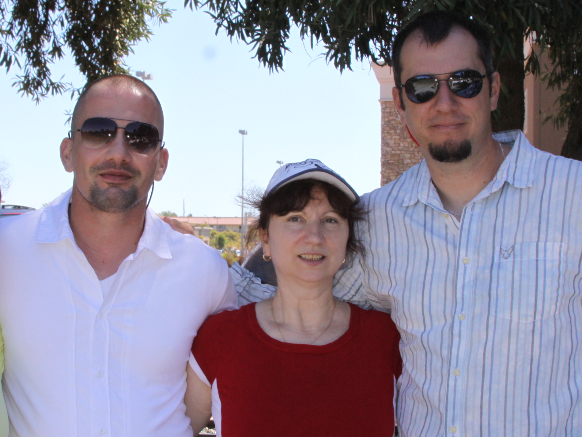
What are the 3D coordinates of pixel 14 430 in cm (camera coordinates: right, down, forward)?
(-91, 70, 252)

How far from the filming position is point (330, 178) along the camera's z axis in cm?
265

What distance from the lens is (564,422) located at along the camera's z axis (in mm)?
2357

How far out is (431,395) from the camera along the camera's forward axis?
241 cm

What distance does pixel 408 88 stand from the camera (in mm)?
2608

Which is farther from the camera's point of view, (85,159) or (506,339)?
(85,159)

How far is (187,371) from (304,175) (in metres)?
0.80

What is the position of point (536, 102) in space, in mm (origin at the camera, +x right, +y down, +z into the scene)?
(8079, -3816, 26107)

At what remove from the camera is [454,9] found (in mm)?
4401

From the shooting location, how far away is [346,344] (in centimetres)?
256

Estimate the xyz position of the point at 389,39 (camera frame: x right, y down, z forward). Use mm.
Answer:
(623, -1140, 5019)

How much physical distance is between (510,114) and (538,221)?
3902mm

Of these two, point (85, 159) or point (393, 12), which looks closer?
point (85, 159)

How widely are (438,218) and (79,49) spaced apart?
6.78 metres

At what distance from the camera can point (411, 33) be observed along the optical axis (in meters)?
2.68

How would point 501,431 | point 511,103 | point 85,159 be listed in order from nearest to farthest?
1. point 501,431
2. point 85,159
3. point 511,103

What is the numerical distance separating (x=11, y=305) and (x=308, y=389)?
40.7 inches

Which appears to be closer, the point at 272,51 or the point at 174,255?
the point at 174,255

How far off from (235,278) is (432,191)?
956mm

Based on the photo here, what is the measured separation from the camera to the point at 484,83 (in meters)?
2.58

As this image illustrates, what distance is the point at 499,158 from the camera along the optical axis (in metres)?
2.60

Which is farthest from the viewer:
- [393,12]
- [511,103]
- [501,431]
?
[511,103]

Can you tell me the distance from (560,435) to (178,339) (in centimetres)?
125
